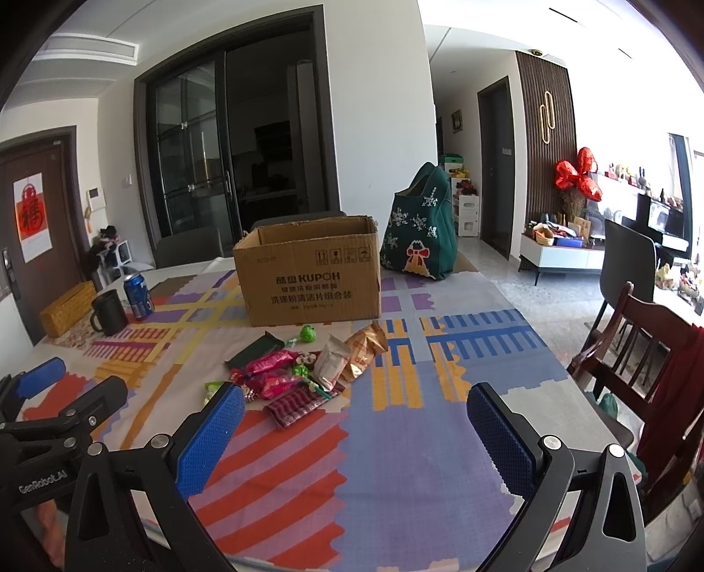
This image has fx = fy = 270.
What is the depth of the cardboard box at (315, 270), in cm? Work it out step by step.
Physical span ≈ 22.8 cm
Opposite edges: (238, 277), (380, 265)
Span in pixels = √((380 − 238)² + (277 − 265)²) = 143 px
Depth = focal length × physical span / span in pixels = 270 × 22.8 / 143 = 43.0 cm
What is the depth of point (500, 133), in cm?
260.5
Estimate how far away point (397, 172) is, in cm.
144.2
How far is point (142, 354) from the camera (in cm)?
40.2
